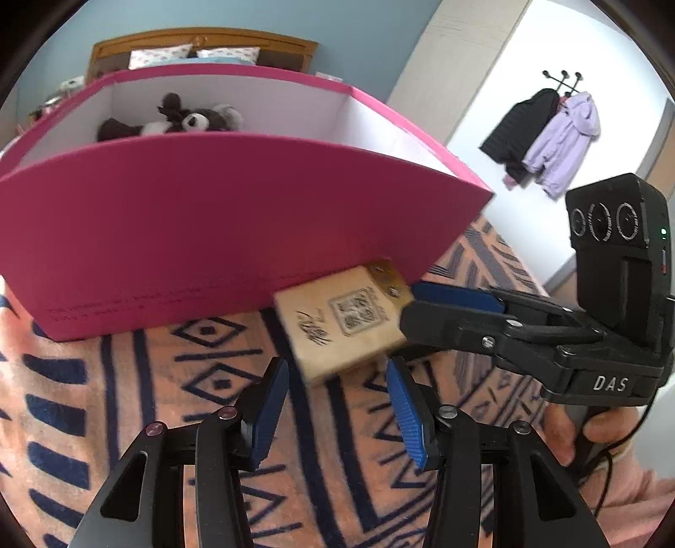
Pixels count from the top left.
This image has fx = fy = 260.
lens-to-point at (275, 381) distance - 9.7 centimetres
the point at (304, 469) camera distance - 10.7 centimetres
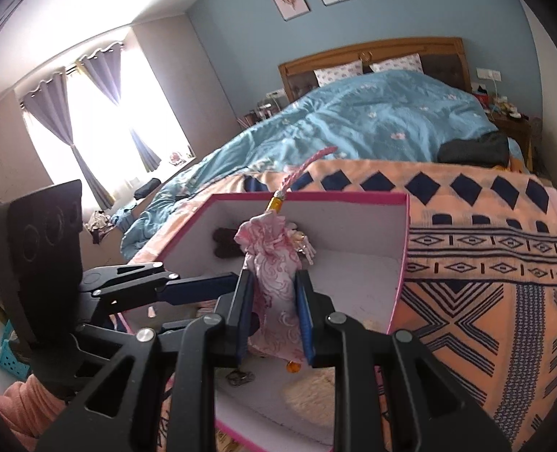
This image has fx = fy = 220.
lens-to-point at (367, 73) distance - 138.3 centimetres
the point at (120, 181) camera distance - 197.8 centimetres
